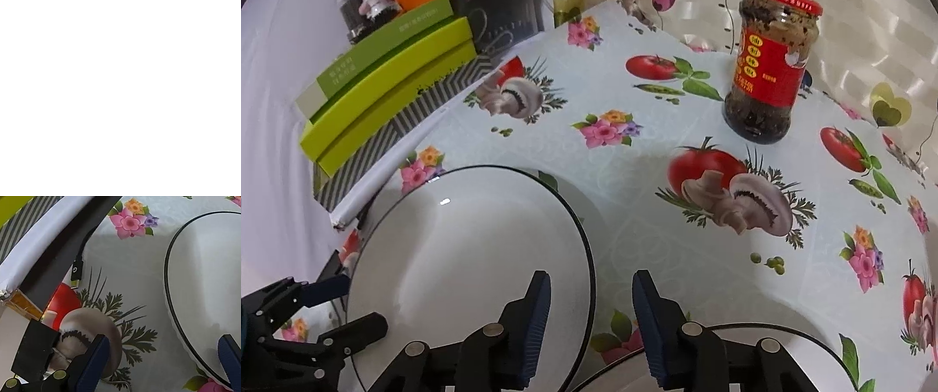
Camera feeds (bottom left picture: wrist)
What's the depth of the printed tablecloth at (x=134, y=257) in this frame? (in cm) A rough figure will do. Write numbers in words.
sixteen centimetres
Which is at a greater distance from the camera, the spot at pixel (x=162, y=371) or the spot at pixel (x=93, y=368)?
the spot at pixel (x=162, y=371)
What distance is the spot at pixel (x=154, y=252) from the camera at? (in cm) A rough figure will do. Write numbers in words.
sixteen centimetres
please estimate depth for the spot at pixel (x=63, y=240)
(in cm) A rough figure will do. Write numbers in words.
twenty-four centimetres
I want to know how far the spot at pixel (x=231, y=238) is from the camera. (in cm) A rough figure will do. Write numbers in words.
fifteen centimetres
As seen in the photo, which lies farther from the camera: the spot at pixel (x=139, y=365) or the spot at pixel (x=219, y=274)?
the spot at pixel (x=219, y=274)
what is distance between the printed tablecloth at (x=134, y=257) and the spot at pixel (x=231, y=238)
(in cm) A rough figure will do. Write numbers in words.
ten centimetres
